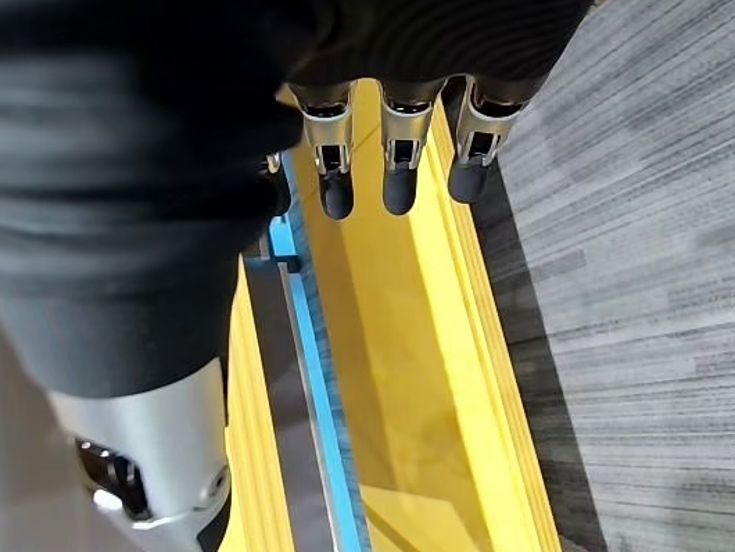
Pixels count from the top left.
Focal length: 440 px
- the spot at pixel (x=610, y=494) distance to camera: 0.640 metres
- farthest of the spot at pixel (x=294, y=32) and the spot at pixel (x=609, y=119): the spot at pixel (x=609, y=119)
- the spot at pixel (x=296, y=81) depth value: 0.103 metres
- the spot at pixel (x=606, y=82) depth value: 0.588 metres
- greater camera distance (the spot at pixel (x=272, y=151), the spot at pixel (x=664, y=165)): the spot at pixel (x=664, y=165)
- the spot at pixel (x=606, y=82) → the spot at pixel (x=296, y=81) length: 0.633 metres
